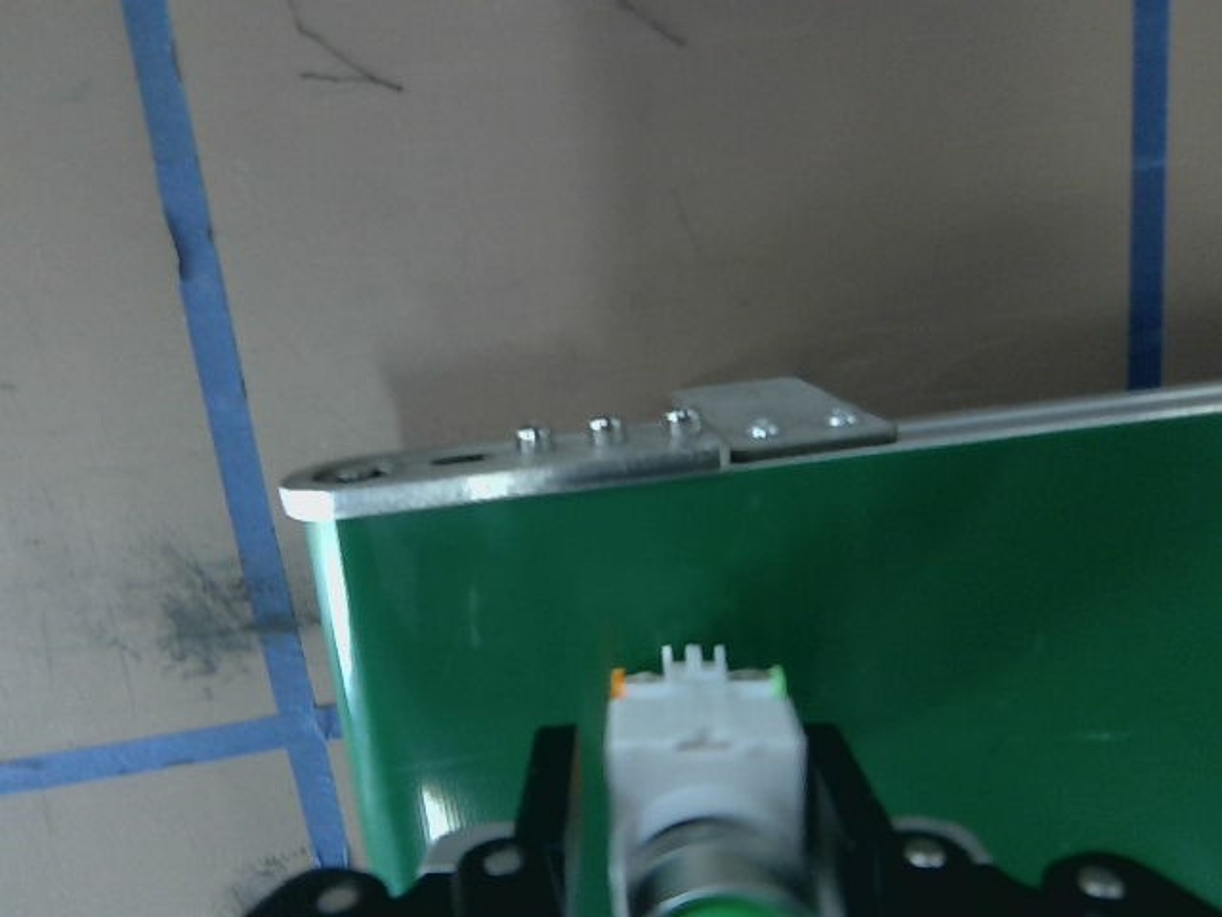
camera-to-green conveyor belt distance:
18.2 cm
